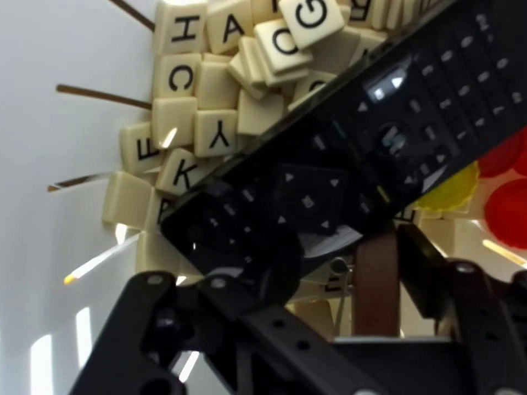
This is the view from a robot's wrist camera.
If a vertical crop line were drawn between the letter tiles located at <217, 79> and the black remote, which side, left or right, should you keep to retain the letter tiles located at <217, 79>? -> left
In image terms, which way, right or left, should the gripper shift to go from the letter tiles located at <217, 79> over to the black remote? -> right
